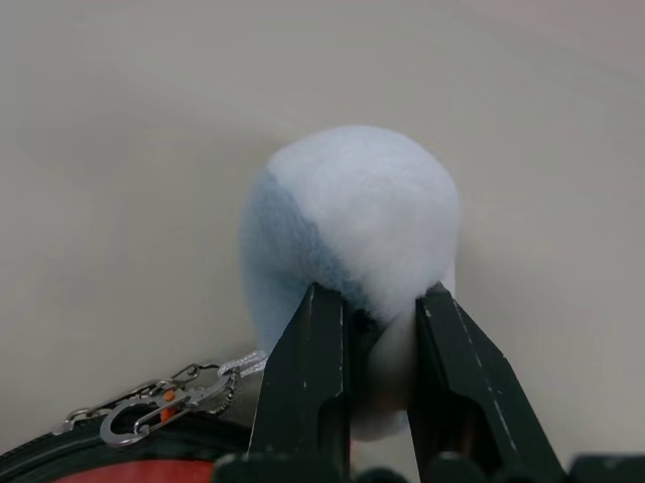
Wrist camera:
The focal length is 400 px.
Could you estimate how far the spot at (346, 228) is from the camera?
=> about 0.073 m
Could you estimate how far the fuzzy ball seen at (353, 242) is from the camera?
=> about 0.073 m
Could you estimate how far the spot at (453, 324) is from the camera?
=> about 0.068 m
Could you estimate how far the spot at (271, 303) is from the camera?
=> about 0.092 m
